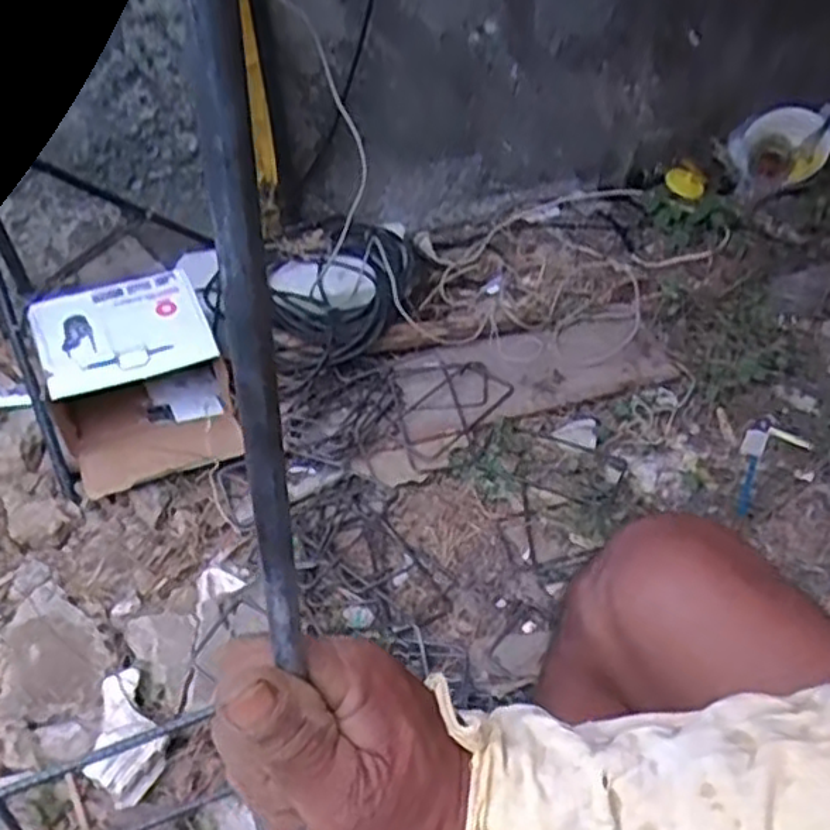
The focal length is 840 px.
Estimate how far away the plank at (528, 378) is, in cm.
125.3
